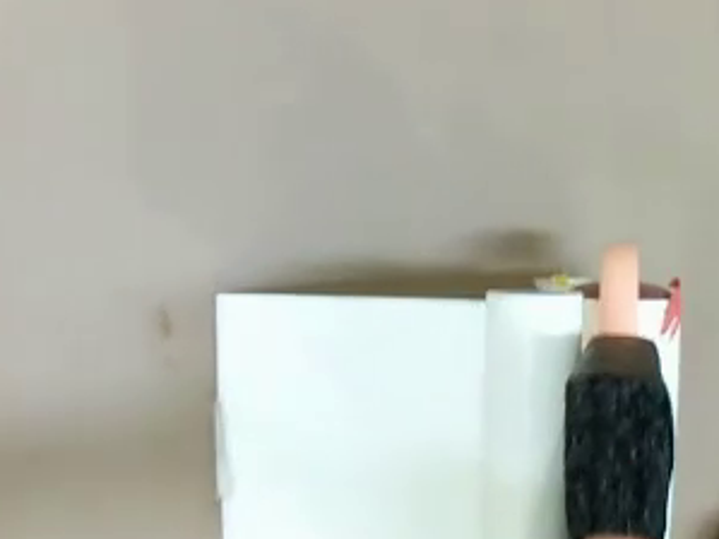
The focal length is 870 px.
The camera's distance to the roller near (614, 506) comes out to 154 mm.
The depth of pixel (626, 160) is 346 mm.
Between pixel (378, 277) and pixel (667, 412), the lens is nearest to pixel (667, 412).
The estimated depth of pixel (708, 239) from the camera is 372 mm.
Pixel (323, 366) lies at roughly 253 mm from the camera.
